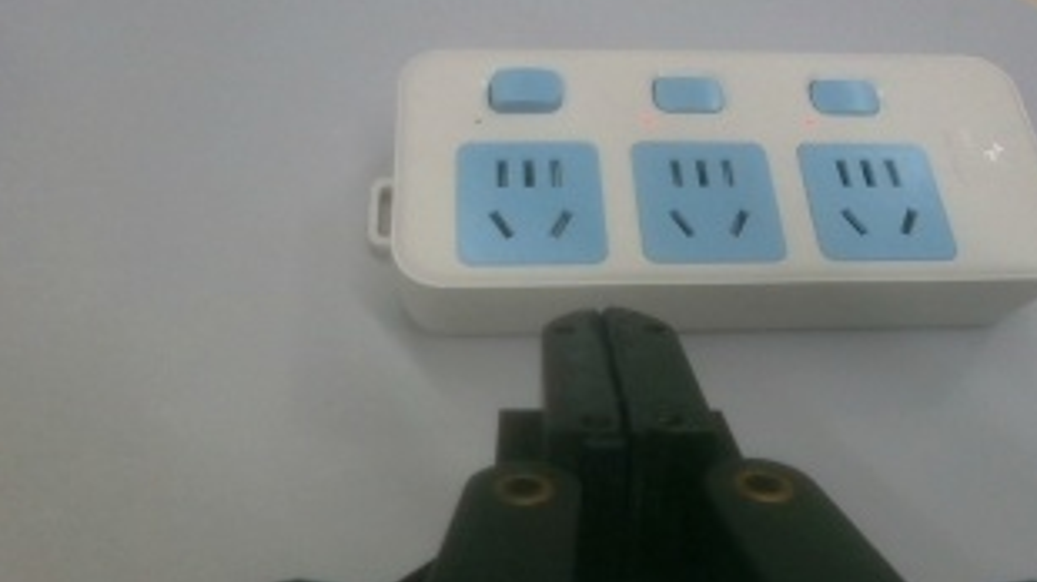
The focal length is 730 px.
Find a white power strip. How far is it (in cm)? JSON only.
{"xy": [724, 192], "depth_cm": 17.6}
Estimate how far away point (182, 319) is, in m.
0.186
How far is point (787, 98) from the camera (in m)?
0.191
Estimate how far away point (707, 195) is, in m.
0.176
